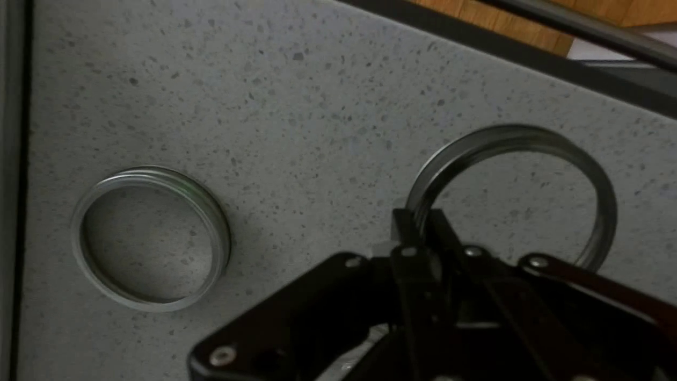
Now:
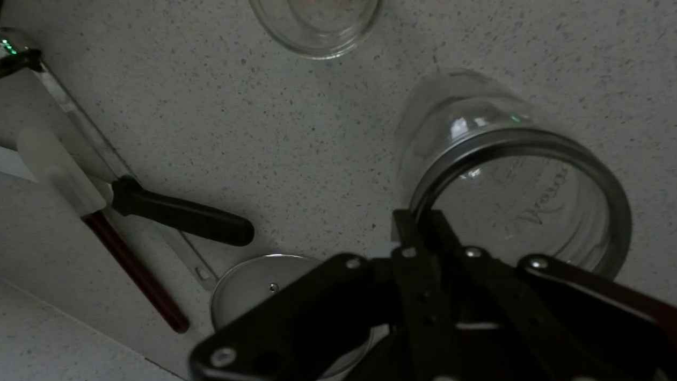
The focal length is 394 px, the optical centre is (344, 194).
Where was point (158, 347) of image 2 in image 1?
out of view
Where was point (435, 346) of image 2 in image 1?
on the gripper
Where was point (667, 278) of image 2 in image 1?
out of view
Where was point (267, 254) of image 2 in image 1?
out of view
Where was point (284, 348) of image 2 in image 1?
on the gripper
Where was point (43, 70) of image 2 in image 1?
out of view
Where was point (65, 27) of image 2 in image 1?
out of view
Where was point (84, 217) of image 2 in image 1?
out of view
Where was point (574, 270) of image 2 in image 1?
on the gripper
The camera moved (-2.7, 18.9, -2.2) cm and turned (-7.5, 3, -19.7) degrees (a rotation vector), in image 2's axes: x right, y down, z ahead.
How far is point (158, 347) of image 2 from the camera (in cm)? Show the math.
In image 1: out of view, so can't triangulate
Depth ≈ 46.4 cm
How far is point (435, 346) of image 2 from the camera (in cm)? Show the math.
In image 1: it moves with the camera, so can't triangulate
Depth ≈ 7.8 cm
